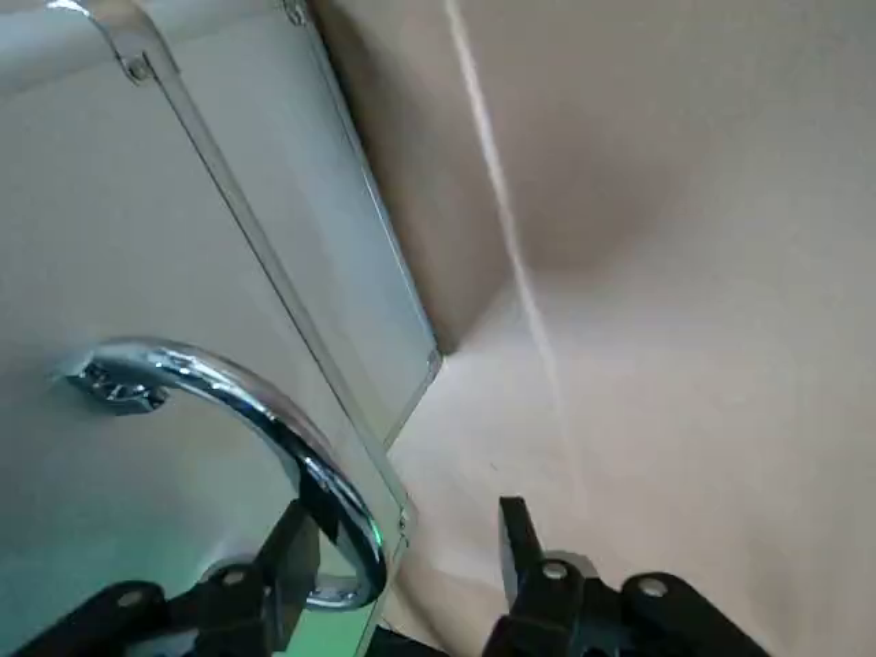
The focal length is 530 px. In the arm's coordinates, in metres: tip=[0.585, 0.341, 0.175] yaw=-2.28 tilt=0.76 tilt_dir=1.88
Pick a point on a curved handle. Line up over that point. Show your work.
Curved handle: at (233, 397)
Spot straight below the gripper: (410, 516)
Gap right in the picture ≈ -0.038 m
Gap up in the picture ≈ 0.049 m
Picture right, in the arm's axes = (cos(yaw), sin(yaw)) = (cos(-2.28), sin(-2.28)) = (-0.651, -0.759)
Picture up, in the arm's axes = (-sin(yaw), cos(yaw)) = (0.759, -0.651)
Move = gap right × picture right + gap up × picture up = -0.038 × (-0.651, -0.759) + 0.049 × (0.759, -0.651) = (0.062, -0.003) m
Goal = tip + move = (0.585, 0.341) + (0.062, -0.003) = (0.647, 0.338) m
Length of the move = √(0.062² + (-0.003)²) = 0.062 m
Lined up already (within 0.02 m)? 0.062 ≥ 0.02, so no
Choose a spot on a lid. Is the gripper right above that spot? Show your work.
Lid: at (164, 274)
Spot straight below the gripper: (410, 516)
Gap right in the picture ≈ -0.117 m
Gap up in the picture ≈ 0.032 m
Picture right, in the arm's axes = (cos(yaw), sin(yaw)) = (cos(-2.28), sin(-2.28)) = (-0.651, -0.759)
Picture up, in the arm's axes = (-sin(yaw), cos(yaw)) = (0.759, -0.651)
Move = gap right × picture right + gap up × picture up = -0.117 × (-0.651, -0.759) + 0.032 × (0.759, -0.651) = (0.100, 0.068) m
Goal = tip + move = (0.585, 0.341) + (0.100, 0.068) = (0.685, 0.409) m
Length of the move = √(0.100² + 0.068²) = 0.121 m
Lined up (within 0.02 m)? 0.121 ≥ 0.02, so no
